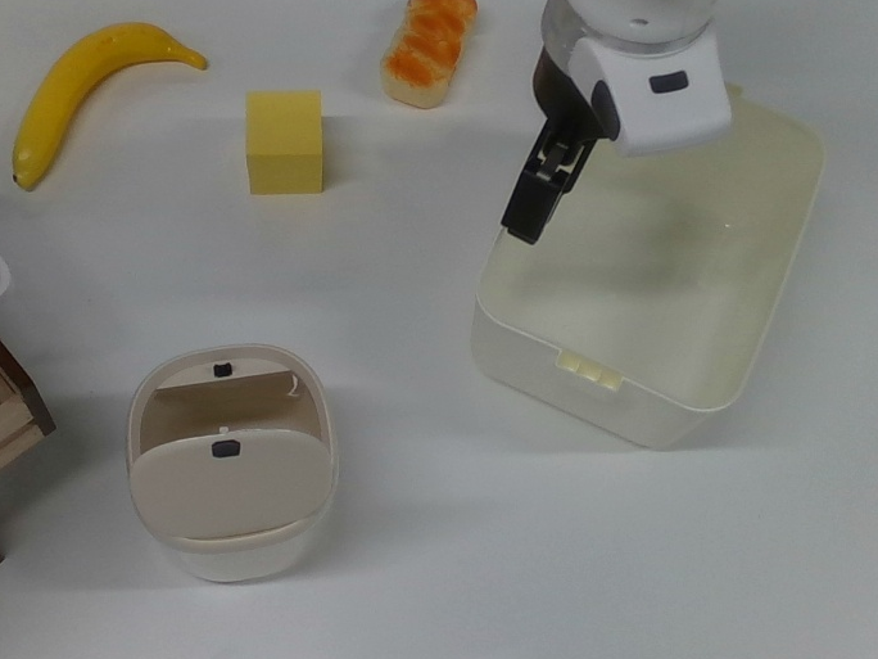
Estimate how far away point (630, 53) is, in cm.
61.4
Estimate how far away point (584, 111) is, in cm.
67.8
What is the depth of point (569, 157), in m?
0.71
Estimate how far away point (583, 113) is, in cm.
68.0
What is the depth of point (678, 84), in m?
0.62
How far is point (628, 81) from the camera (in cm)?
61.2
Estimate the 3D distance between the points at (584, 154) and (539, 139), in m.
0.03
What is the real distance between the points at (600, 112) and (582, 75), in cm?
2.3
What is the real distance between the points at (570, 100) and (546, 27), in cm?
4.9
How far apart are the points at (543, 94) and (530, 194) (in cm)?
6.5
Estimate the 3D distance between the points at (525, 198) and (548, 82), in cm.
7.6
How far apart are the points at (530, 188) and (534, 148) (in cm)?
4.2
